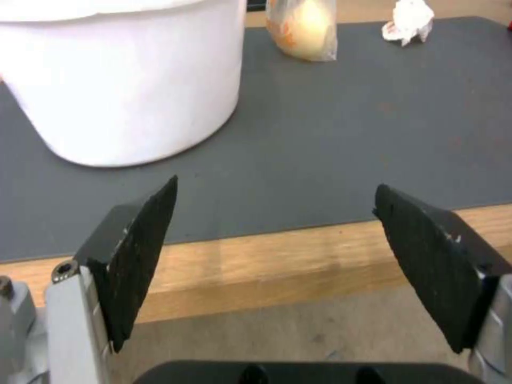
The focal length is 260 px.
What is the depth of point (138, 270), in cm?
9.5
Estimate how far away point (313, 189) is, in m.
0.186
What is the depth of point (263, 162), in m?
0.209
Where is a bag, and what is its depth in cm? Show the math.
Pixel: (301, 25)
Opposite edges: (268, 30), (336, 30)
Size in pixels = 336 - 268 = 68 px
True size ≈ 8.9 cm
Depth = focal length · true size / size in pixels = 260 · 8.9 / 68 = 34.0 cm
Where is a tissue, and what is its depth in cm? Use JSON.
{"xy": [413, 16], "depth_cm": 36.9}
